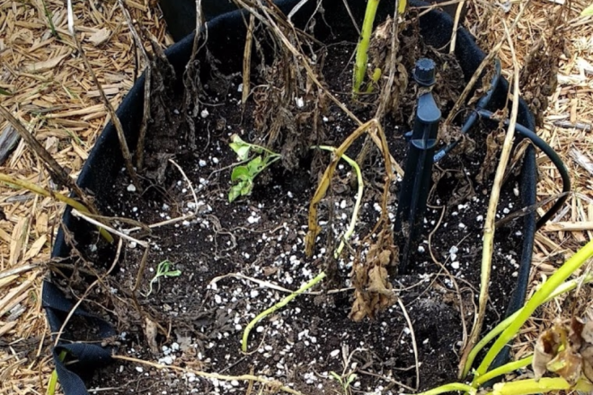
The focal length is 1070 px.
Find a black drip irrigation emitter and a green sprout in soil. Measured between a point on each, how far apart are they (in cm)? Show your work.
Black drip irrigation emitter: pixel (418, 162), depth ≈ 81.1 cm
Green sprout in soil: pixel (358, 198), depth ≈ 83.6 cm
Difference across the image ≈ 5.2 cm
Depth difference = 83.6 − 81.1 = 2.5 cm
Distance = √(difference across the image² + depth difference²) = √(5.2² + 2.5²) = 5.8 cm
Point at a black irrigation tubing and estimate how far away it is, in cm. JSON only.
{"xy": [549, 154], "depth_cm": 89.5}
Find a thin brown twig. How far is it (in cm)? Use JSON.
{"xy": [494, 204], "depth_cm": 79.0}
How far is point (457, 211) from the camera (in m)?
0.950
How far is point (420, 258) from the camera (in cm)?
92.8
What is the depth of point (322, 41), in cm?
108.0
